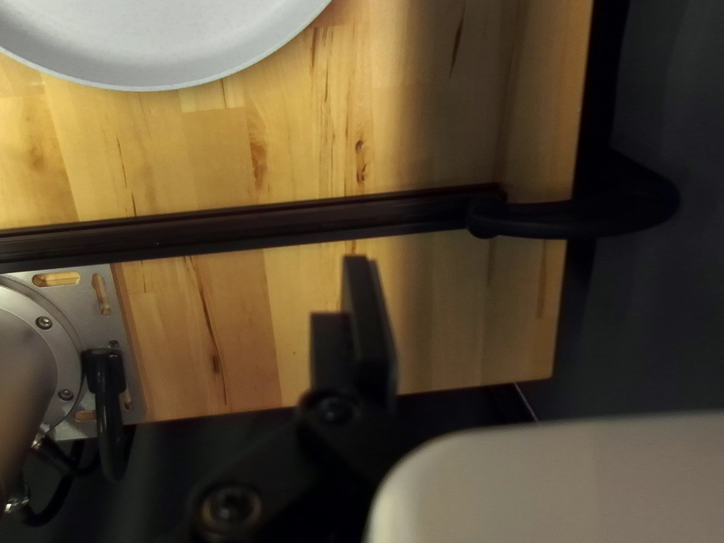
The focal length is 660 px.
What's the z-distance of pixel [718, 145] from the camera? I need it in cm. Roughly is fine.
42 centimetres.
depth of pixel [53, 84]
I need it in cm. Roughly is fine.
34 centimetres.
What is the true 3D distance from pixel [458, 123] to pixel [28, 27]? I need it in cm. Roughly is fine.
23 centimetres.
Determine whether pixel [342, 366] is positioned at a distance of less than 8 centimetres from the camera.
No.
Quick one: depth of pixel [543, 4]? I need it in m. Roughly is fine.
0.37 metres.
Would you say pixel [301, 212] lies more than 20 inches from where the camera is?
No.
